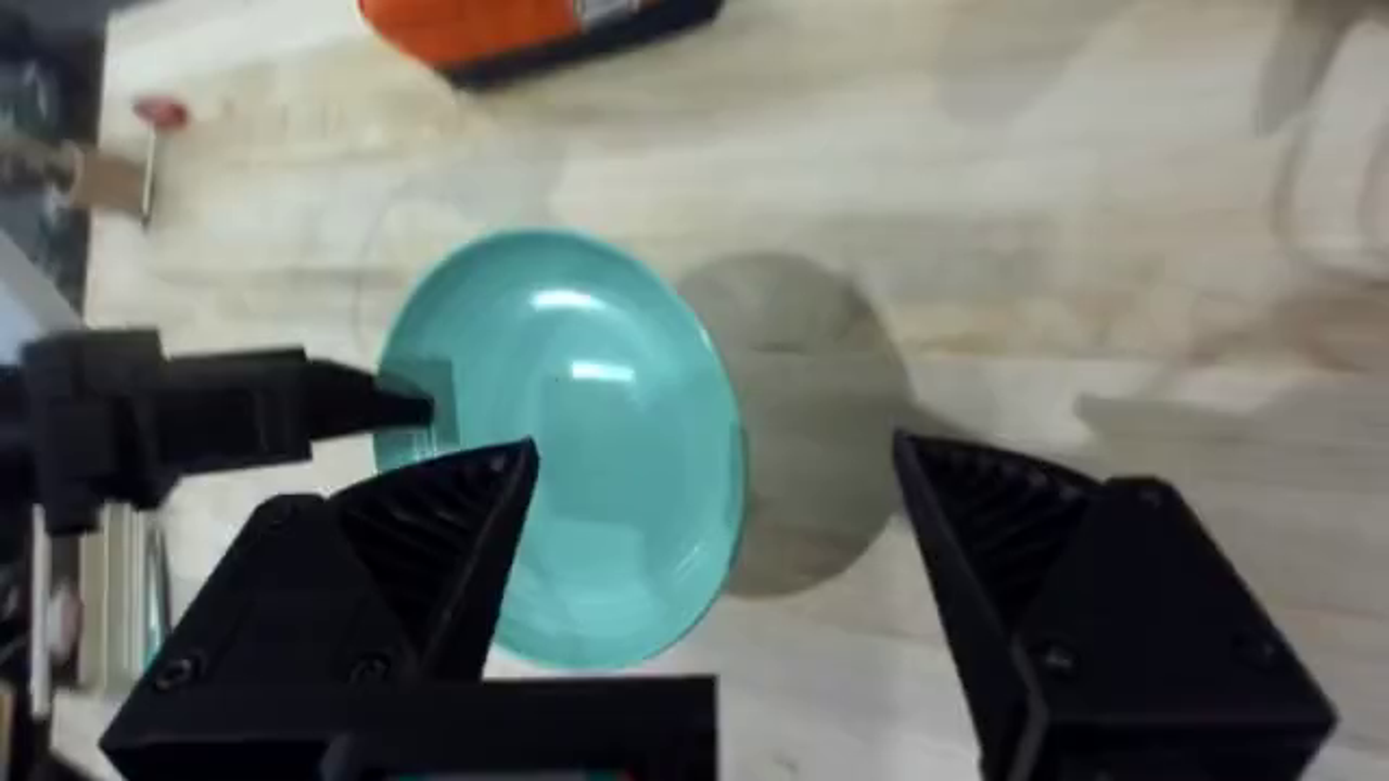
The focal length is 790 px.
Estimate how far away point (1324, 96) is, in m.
0.30
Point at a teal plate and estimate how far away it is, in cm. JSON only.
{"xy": [552, 346], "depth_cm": 32.4}
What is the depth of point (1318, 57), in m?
0.30
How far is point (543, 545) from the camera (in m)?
0.33
